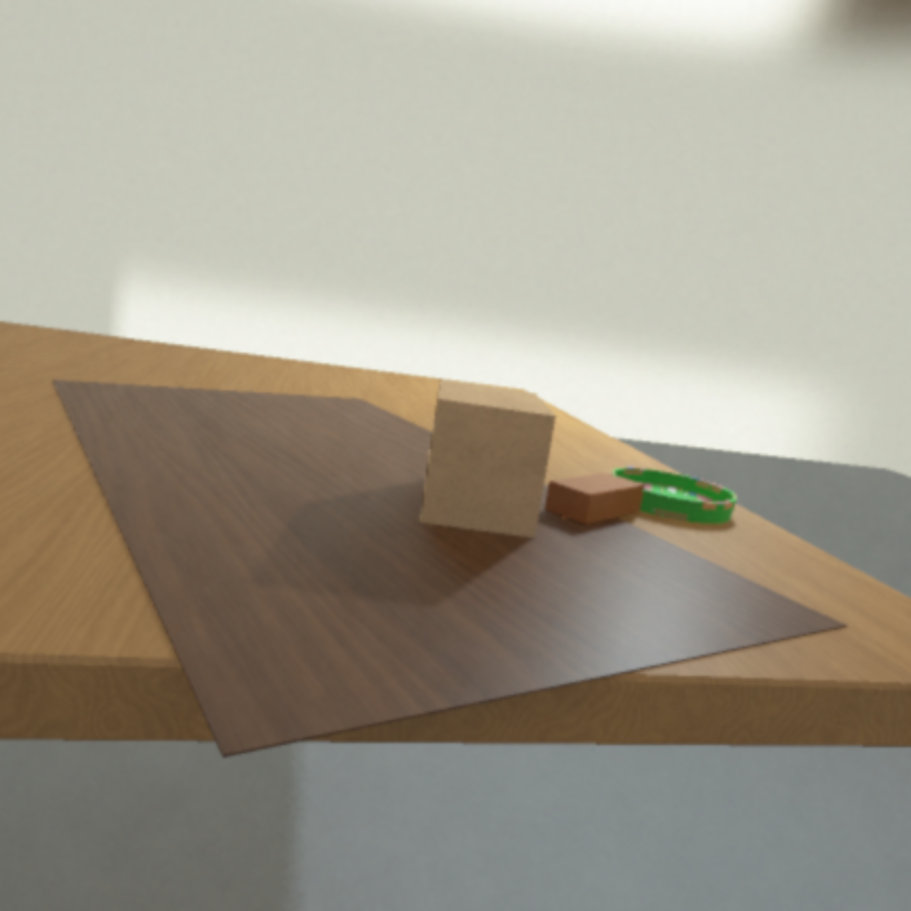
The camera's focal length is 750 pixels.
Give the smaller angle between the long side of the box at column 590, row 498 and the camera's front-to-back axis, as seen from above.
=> ~41 degrees
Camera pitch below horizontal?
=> ~12 degrees
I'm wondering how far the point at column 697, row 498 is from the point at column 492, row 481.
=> ~23 centimeters
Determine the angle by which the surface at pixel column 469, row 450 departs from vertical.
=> ~0 degrees
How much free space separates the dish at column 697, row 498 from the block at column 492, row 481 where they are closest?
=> ~7 centimeters
